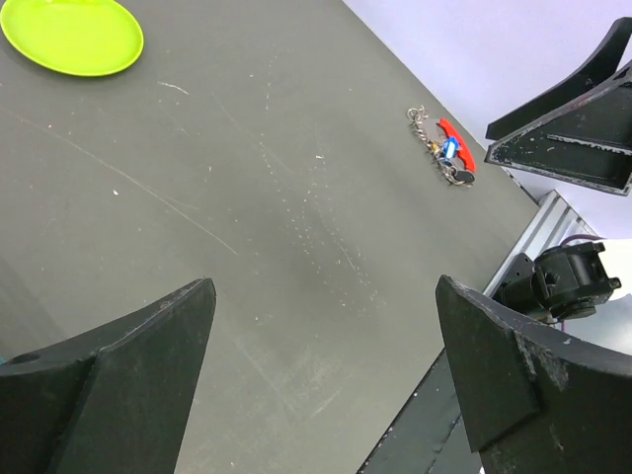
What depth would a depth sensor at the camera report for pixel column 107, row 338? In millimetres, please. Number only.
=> 88
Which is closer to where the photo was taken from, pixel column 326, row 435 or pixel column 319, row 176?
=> pixel column 326, row 435
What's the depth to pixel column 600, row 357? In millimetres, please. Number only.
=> 72
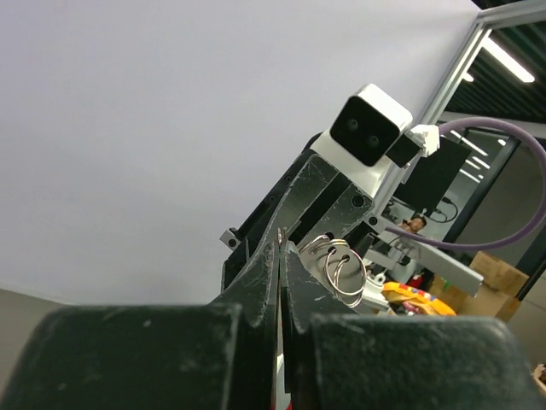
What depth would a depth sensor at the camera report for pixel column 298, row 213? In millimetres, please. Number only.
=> 210
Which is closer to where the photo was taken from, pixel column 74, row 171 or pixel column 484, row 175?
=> pixel column 74, row 171
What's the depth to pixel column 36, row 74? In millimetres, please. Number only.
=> 581
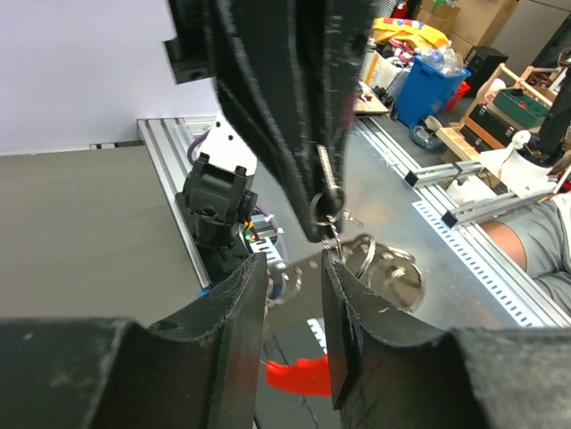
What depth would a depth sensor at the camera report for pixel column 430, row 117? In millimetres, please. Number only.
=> 2685
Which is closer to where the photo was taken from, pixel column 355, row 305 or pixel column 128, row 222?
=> pixel column 355, row 305
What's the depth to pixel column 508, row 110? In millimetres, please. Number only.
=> 2229
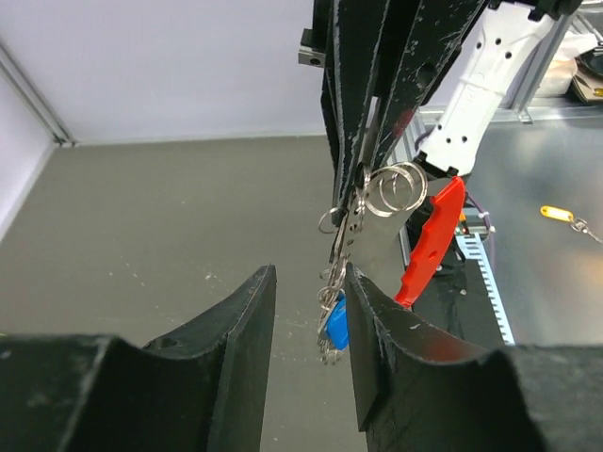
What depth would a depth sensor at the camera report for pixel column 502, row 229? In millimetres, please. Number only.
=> 607
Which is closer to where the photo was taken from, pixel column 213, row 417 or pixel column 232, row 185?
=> pixel column 213, row 417
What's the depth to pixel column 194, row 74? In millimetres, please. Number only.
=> 732
